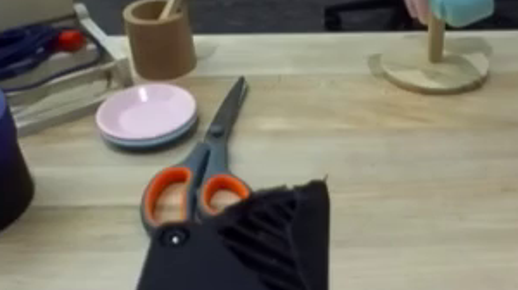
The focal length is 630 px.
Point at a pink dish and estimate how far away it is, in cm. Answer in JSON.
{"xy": [145, 111], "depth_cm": 52.8}
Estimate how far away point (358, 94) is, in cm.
56.3
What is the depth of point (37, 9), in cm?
58.5
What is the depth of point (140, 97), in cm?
53.8
